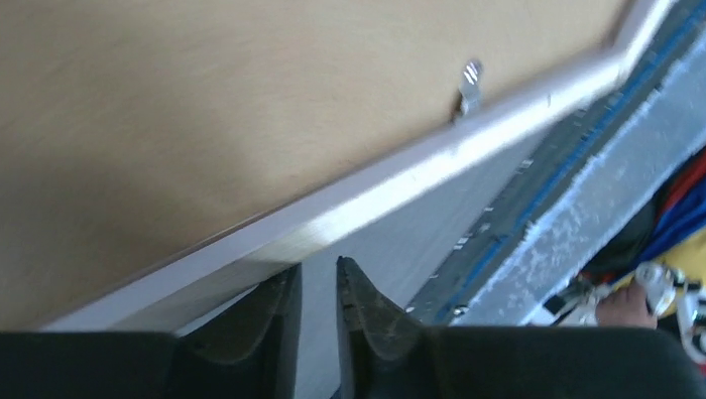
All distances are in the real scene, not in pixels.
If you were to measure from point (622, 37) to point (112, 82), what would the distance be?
23.3 cm

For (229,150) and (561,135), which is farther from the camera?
(561,135)

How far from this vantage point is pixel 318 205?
0.450 feet

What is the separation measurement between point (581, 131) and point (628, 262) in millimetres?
758

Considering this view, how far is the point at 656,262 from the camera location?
2.835 ft

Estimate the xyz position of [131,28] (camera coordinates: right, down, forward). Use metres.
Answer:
(-0.042, -0.032, 0.080)

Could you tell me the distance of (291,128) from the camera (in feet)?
0.395

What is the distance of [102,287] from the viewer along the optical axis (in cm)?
10.8

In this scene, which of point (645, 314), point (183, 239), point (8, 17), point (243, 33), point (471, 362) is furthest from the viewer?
point (645, 314)

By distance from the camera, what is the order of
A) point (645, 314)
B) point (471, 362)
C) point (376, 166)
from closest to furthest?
point (471, 362)
point (376, 166)
point (645, 314)

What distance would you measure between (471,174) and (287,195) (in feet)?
0.354

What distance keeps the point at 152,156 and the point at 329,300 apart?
0.123 metres

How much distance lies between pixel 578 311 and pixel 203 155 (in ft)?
2.895

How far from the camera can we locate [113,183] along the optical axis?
0.095 m

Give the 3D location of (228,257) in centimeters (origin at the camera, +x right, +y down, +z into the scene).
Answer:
(-3.6, 1.7, 12.2)

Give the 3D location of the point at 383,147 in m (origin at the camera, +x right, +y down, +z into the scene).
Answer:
(0.010, -0.018, 0.153)

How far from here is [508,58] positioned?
172mm

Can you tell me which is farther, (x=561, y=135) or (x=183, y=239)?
(x=561, y=135)

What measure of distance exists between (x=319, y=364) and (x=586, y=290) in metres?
0.765

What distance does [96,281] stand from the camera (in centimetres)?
10.6

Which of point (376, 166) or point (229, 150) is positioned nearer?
point (229, 150)

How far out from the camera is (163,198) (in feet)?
0.348

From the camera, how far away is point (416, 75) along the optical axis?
14.3 cm
